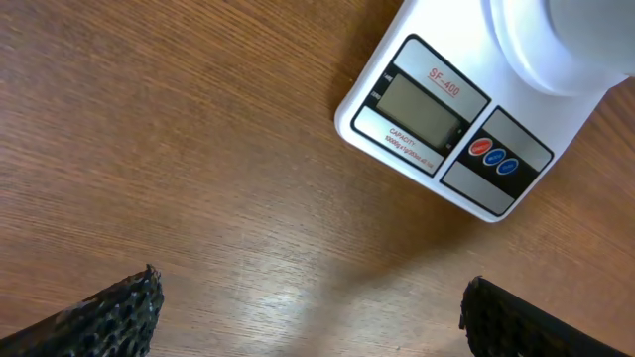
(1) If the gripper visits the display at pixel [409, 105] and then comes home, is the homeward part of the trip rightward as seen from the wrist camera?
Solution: No
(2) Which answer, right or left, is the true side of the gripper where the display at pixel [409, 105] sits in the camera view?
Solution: Right
